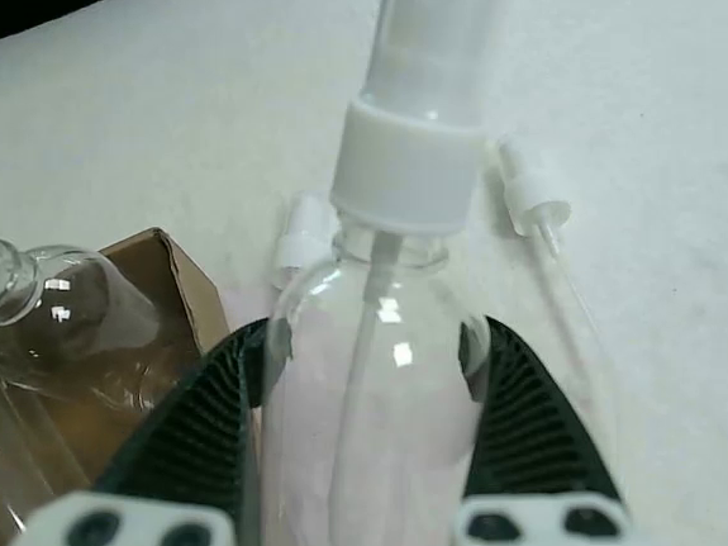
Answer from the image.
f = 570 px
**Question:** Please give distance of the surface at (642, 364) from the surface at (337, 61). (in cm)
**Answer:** 22.5 cm

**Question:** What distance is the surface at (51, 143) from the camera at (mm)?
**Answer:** 333 mm

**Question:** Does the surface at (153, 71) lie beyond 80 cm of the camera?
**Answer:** no

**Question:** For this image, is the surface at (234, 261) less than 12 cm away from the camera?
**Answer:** no

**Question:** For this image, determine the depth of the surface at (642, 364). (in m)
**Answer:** 0.211 m

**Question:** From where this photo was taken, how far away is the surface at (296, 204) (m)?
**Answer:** 0.263 m

